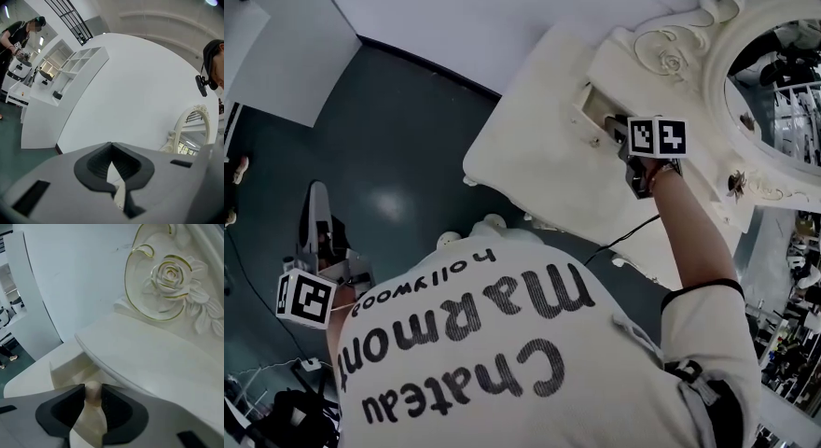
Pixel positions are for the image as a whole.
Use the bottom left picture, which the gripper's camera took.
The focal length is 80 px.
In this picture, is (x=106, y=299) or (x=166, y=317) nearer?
(x=166, y=317)

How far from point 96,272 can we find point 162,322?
0.225m

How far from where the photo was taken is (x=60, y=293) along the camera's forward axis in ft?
1.326

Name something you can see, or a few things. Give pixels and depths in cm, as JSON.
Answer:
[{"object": "small cream drawer knob", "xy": [93, 393], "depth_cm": 9.0}]

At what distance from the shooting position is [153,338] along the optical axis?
14.4 centimetres

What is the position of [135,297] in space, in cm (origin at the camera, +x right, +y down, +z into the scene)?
(5.0, -7.8, 15.8)

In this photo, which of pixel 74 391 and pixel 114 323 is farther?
pixel 114 323

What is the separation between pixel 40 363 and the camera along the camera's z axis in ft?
0.622

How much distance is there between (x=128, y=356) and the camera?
11.2 centimetres

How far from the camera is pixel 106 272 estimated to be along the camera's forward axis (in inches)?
7.61

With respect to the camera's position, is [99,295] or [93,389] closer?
[93,389]

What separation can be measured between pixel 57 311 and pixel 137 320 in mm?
718

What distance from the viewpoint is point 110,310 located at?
262mm

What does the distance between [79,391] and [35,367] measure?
0.787 ft

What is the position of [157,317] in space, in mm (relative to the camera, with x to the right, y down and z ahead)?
(89, -36, 151)

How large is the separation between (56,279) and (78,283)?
0.756ft

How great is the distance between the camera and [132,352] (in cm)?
11.9

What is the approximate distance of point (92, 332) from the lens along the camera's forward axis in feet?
0.501
